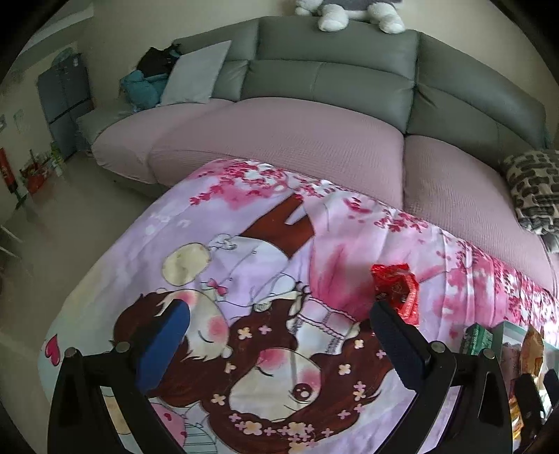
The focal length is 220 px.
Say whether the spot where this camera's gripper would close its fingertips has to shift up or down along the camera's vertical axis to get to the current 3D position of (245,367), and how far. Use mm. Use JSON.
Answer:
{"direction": "down", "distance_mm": 91}

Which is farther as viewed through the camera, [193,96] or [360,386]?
[193,96]

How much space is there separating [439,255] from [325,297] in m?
0.198

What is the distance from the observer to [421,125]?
2.024 feet

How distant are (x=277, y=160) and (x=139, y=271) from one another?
340mm

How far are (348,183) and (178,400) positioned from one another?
42.9cm

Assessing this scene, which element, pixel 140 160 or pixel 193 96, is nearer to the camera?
pixel 140 160

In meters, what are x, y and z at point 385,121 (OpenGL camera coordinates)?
(0.423, 0.471, -0.680)

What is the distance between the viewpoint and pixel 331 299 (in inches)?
8.97

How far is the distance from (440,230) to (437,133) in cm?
60.0

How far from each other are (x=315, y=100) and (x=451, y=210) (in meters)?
0.678

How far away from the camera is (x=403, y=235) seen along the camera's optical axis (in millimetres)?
281

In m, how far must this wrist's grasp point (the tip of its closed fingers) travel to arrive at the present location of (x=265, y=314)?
0.098

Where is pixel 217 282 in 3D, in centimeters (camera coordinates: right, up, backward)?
(-7.0, -4.7, -23.5)

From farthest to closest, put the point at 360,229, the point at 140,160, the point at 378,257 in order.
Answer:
the point at 140,160, the point at 360,229, the point at 378,257

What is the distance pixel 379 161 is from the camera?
1.510 feet

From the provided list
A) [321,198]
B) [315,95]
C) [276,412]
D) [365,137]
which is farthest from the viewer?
[315,95]

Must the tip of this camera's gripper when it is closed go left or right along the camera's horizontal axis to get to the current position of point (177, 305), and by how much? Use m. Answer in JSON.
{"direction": "left", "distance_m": 0.050}

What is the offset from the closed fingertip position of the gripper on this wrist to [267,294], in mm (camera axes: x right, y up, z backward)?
(-12, -24, -99)

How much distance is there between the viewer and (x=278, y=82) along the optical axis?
0.771 meters

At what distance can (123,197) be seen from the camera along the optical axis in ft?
3.666

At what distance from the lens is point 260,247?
26.2 centimetres

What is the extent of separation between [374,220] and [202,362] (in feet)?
0.962

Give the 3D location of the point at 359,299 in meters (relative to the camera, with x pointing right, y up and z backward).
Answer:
(0.092, -0.067, -0.226)

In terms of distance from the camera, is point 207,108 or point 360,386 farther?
point 207,108

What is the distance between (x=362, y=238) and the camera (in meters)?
0.277

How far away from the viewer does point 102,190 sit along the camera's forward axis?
1206 mm
